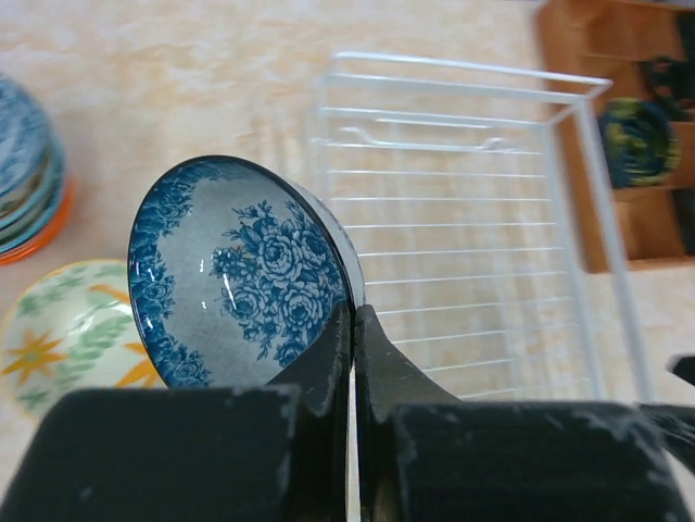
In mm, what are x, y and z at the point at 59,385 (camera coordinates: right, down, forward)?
(-218, 92, 310)

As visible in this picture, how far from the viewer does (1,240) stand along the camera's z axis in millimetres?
268

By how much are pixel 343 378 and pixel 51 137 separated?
11.03 inches

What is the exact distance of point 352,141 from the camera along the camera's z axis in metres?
0.449

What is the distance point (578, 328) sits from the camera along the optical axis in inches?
18.73

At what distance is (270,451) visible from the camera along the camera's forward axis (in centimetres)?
3.2

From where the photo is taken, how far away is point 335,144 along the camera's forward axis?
0.443 meters

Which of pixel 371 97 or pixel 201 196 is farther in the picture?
pixel 371 97

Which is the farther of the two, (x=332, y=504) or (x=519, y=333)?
(x=519, y=333)

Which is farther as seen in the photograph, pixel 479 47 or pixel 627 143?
pixel 479 47

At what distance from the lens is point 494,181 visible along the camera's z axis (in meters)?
0.487

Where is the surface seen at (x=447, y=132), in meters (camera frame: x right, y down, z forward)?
(0.108, -0.148, 0.483)

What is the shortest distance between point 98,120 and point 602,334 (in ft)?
1.871

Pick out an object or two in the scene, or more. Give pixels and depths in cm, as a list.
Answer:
- blue rose bowl (234, 277): 19.6 cm

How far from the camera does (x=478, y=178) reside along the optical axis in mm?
481

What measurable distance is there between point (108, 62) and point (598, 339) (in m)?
0.589

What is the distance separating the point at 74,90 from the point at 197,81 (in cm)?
10.8

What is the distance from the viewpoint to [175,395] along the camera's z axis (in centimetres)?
3.5
